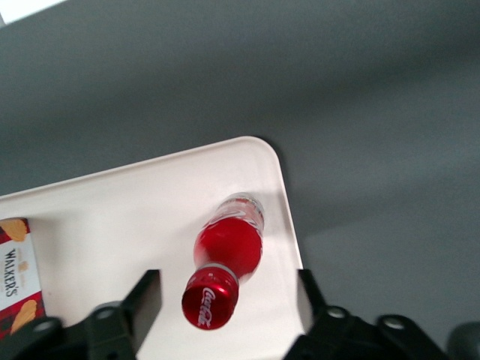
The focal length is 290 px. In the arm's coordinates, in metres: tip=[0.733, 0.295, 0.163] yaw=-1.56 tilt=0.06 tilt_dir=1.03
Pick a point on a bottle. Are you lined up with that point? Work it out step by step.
Bottle: at (229, 251)
Going straight down, the gripper lands at: (225, 279)
Error right in the picture ≈ -0.001 m
Error up in the picture ≈ 0.004 m
Picture right, in the arm's axes = (cos(yaw), sin(yaw)) = (cos(-1.56), sin(-1.56)) = (0.011, -1.000)
Picture up, in the arm's axes = (-sin(yaw), cos(yaw)) = (1.000, 0.011)
Move = error right * picture right + error up * picture up = -0.001 * (0.011, -1.000) + 0.004 * (1.000, 0.011) = (0.004, 0.001) m
Goal = tip + move = (0.733, 0.295) + (0.004, 0.001) = (0.737, 0.296) m
Length of the move = sqrt(0.004^2 + 0.001^2) = 0.004 m
Lined up (within 0.02 m)? 0.004 < 0.02, so yes
